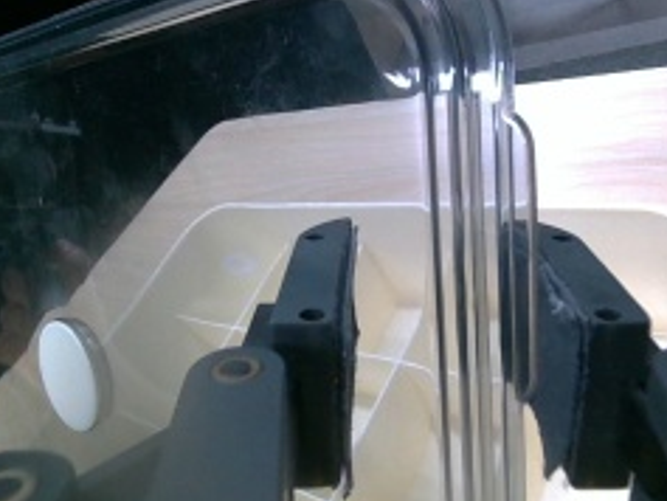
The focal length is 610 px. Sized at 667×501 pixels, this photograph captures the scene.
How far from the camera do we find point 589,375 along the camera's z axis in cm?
7.3

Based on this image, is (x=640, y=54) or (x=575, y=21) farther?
(x=575, y=21)

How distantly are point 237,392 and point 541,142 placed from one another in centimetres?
35.8

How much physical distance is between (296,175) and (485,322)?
97mm

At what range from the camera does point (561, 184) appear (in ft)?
1.145

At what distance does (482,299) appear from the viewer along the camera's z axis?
92 mm

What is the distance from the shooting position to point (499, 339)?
0.091 metres

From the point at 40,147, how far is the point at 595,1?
1.657m

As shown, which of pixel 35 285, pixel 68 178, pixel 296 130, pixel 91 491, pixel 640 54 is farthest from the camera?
pixel 640 54

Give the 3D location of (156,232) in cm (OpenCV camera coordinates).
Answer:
(-6.0, -0.6, 21.5)

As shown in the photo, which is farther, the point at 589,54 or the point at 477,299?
the point at 589,54

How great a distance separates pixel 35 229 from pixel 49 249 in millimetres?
10

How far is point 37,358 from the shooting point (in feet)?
0.876

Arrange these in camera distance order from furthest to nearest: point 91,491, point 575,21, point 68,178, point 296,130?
point 575,21
point 68,178
point 296,130
point 91,491

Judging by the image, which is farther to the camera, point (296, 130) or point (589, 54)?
point (589, 54)

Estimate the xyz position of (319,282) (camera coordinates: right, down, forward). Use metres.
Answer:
(-0.002, 0.004, 0.084)

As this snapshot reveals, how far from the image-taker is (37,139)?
23.3cm

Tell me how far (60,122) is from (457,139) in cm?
17.9

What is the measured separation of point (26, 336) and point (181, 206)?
0.375ft

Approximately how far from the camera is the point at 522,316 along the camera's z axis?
0.090m

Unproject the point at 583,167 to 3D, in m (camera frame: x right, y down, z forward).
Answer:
(0.148, -0.049, 0.348)

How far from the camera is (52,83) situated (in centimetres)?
21.7

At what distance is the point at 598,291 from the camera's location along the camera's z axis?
0.260ft
